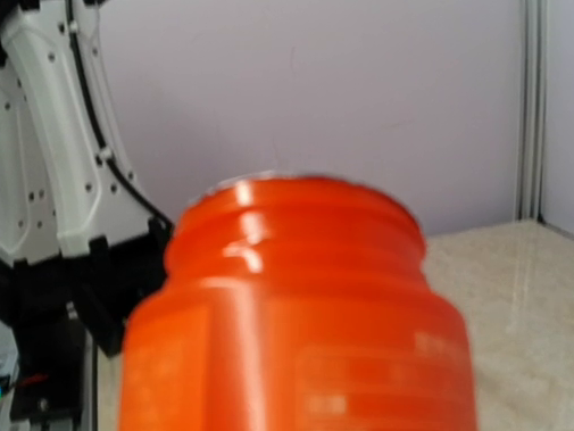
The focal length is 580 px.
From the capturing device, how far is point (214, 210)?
78 millimetres

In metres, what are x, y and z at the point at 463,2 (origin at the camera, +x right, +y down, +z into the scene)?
(0.274, -0.331, 0.855)

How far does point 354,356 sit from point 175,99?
747 millimetres

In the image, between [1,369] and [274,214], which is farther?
[1,369]

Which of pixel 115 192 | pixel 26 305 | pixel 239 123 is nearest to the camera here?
pixel 115 192

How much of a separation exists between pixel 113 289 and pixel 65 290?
0.19 metres

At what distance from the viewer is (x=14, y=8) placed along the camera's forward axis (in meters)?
0.36

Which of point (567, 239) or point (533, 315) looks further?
point (567, 239)

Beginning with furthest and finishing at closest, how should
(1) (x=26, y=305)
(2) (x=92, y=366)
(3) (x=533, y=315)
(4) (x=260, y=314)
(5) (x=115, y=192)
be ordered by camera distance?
(3) (x=533, y=315) > (2) (x=92, y=366) > (1) (x=26, y=305) > (5) (x=115, y=192) > (4) (x=260, y=314)

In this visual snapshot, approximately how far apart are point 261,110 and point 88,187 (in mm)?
457

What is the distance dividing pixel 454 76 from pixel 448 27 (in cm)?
7.8

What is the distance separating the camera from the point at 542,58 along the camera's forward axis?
2.950 feet

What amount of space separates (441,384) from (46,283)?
52.0cm

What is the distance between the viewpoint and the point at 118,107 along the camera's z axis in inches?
29.52

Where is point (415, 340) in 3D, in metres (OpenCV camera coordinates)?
(0.015, 0.015, 0.066)

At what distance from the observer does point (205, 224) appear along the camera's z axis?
0.08 metres

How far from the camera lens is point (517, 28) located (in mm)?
899

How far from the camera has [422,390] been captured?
0.209 feet

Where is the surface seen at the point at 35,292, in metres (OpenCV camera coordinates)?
(-0.236, 0.072, 0.516)

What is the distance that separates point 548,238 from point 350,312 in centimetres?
88.6

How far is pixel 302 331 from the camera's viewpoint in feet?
0.20

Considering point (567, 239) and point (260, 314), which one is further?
point (567, 239)

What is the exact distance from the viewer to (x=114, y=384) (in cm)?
56.2
